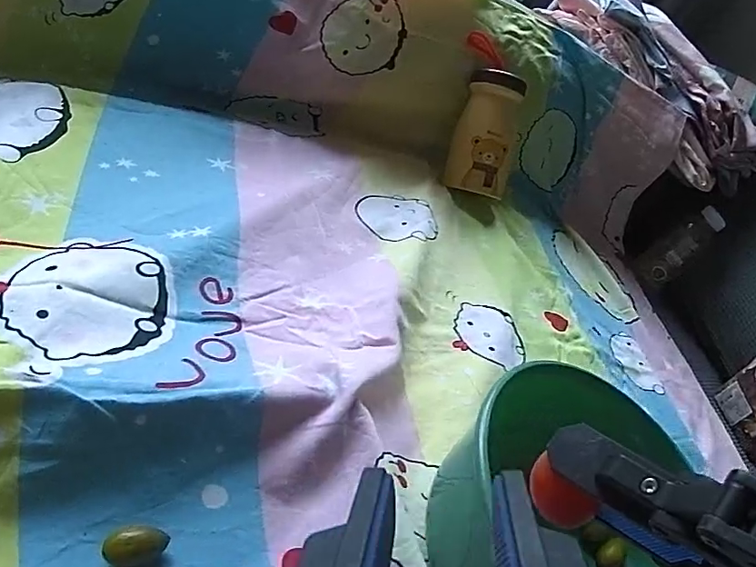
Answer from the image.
Does the yellow bear bottle at (483, 135) come in wider than 0.15 metres? (yes/no)
=> no
If the green fruit at (136, 546) is the reference, is the yellow bear bottle at (483, 135) farther from the camera or closer?
=> farther
Imagine someone sliding the green fruit at (136, 546) over to the yellow bear bottle at (483, 135). Right or left, in the image?
=> right
Someone wants to drag the plastic bottle at (680, 243) to the yellow bear bottle at (483, 135). Do they drag it right or left in the picture?
=> left
The green fruit at (136, 546) won't move. To reach it, does the plastic bottle at (680, 243) go up or down in the image?
=> down
In image coordinates, must the green fruit at (136, 546) move up or down to reach the yellow bear bottle at (483, 135)?
=> up
